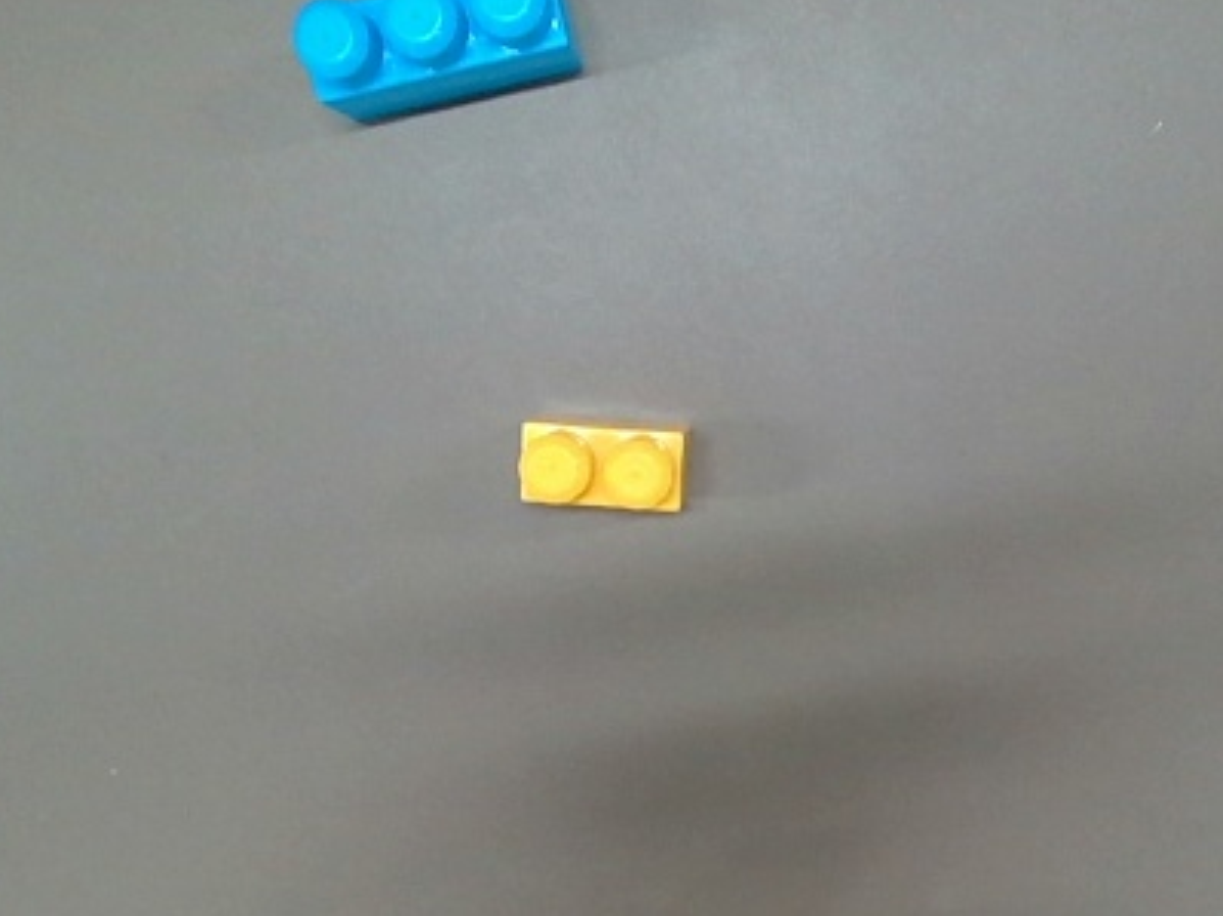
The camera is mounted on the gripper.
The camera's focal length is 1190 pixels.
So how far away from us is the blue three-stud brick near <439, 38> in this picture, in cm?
about 41.0 cm
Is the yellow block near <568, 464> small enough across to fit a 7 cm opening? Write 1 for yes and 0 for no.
1
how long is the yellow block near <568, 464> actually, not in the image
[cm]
about 6.3 cm
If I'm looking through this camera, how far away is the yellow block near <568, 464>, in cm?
about 45.5 cm
